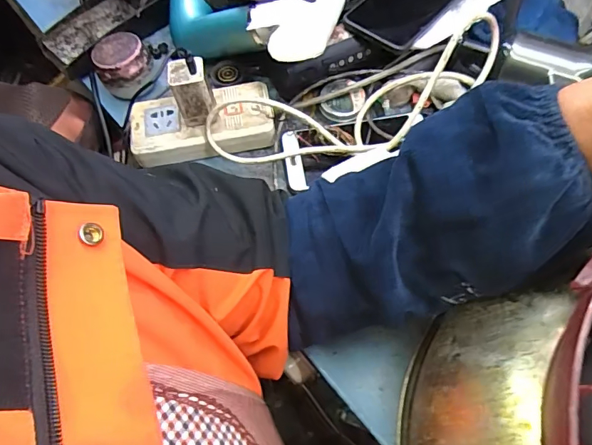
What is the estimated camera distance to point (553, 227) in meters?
0.221

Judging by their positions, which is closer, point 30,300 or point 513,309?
point 30,300

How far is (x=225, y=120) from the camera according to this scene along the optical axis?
46.3 cm

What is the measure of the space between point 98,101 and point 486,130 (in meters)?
0.453

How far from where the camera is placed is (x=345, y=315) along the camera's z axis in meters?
0.300

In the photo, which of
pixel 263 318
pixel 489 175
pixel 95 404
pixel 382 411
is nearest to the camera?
pixel 95 404

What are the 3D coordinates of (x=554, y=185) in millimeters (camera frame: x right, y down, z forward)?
(121, -17, 211)

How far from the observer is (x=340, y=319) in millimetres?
307

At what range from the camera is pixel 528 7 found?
47.8 cm

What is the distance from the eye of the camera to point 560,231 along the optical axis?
22.2 cm

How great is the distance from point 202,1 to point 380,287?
0.403 meters

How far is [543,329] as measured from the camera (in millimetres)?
252

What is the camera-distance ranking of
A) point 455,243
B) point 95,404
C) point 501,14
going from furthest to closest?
point 501,14, point 455,243, point 95,404

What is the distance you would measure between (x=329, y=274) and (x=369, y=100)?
0.247 meters

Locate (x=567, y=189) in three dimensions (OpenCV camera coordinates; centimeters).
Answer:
(12.7, -1.5, 21.1)

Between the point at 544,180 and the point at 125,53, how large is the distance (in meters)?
0.442

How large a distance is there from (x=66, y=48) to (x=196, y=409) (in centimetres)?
51.2

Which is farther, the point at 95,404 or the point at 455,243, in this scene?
the point at 455,243

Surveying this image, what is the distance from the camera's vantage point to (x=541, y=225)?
221 mm

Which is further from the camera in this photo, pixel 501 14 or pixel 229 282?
pixel 501 14

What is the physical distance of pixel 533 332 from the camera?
254 mm

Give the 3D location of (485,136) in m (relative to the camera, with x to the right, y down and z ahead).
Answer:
(0.097, -0.044, 0.231)

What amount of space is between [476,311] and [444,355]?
0.035 m
